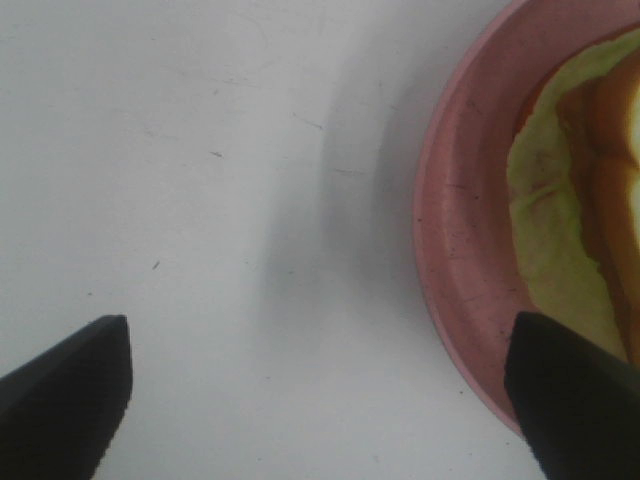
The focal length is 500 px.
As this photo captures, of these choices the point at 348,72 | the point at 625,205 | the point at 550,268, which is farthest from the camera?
the point at 348,72

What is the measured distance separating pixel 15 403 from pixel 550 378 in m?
0.097

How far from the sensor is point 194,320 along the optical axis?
0.717ft

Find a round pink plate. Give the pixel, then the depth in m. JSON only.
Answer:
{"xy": [455, 251], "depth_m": 0.206}

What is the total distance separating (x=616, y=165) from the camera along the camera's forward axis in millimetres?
160

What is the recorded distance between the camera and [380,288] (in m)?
0.218

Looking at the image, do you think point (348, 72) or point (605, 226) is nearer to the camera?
point (605, 226)

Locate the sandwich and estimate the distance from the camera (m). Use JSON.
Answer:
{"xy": [565, 251], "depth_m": 0.185}

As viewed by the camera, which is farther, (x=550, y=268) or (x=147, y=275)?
(x=147, y=275)

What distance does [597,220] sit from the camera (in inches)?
6.74

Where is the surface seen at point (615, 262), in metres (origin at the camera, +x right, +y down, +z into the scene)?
(0.098, 0.014, 0.168)

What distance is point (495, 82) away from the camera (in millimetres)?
197

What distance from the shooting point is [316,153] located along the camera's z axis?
213mm

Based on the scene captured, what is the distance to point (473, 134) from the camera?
20.1cm

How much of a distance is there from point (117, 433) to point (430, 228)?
0.164m

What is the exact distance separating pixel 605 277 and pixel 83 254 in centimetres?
20.5

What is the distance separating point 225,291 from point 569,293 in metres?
0.137

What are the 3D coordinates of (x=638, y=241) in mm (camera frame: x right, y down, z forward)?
(98, 6, 155)

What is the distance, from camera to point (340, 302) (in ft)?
0.717
